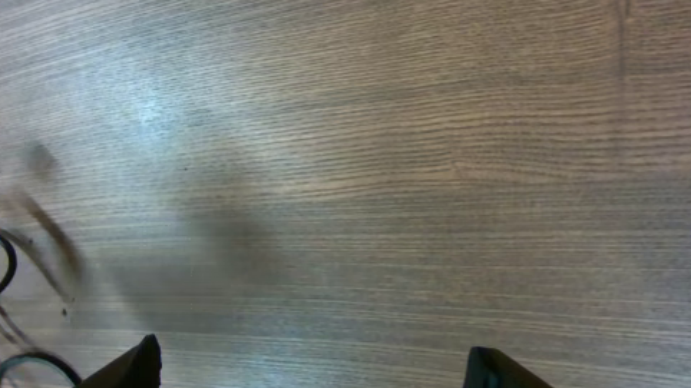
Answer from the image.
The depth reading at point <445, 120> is 24.2 cm.
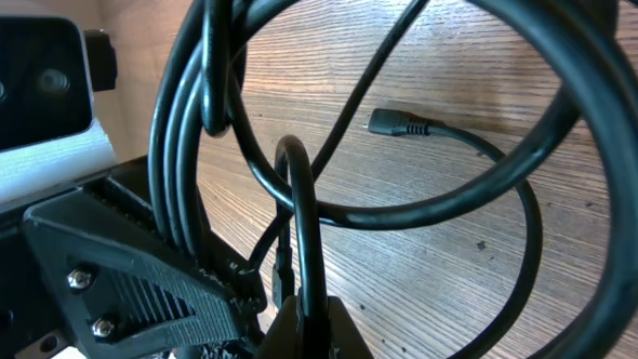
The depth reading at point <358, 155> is 24.4 cm.
